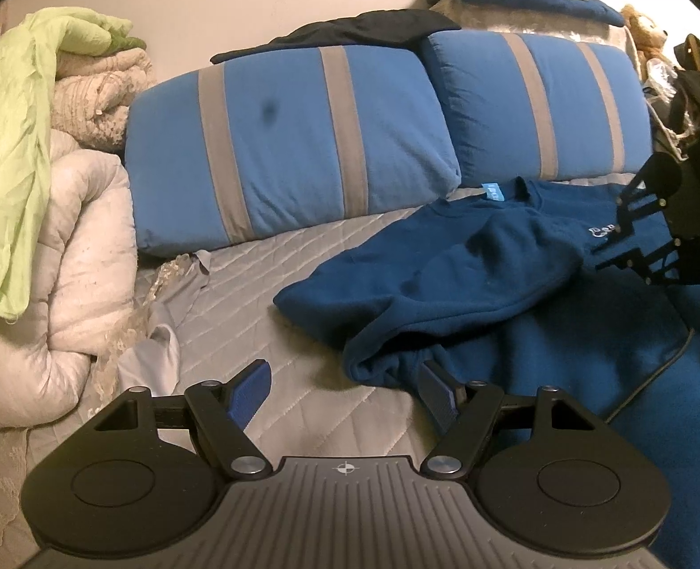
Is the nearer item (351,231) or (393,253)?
(393,253)

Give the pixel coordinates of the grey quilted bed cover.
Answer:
[269, 297]

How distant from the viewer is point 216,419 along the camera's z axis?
0.249ft

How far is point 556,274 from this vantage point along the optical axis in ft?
0.82

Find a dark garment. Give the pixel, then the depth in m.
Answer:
(348, 26), 0.486 m

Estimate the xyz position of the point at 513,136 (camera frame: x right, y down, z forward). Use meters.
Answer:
(0.284, -0.259, 0.483)

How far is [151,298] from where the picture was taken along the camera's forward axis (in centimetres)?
38.5

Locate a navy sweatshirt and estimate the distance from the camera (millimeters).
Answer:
[482, 270], 296 millimeters

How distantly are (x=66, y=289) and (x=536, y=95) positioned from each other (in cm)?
77.6

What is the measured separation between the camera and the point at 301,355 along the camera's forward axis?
289 millimetres

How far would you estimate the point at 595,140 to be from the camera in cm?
47.8

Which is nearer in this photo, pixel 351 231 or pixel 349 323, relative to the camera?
pixel 349 323

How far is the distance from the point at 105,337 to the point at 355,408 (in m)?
0.31

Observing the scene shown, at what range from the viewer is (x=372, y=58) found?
1.496ft

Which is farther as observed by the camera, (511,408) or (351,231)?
(351,231)

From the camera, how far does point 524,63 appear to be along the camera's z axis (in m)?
0.45

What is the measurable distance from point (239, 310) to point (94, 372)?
195mm

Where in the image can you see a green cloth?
(24, 150)

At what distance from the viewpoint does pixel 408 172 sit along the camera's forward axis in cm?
49.2

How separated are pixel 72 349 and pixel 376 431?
0.35m

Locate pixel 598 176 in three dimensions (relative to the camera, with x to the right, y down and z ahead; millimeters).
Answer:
(512, -225, 510)
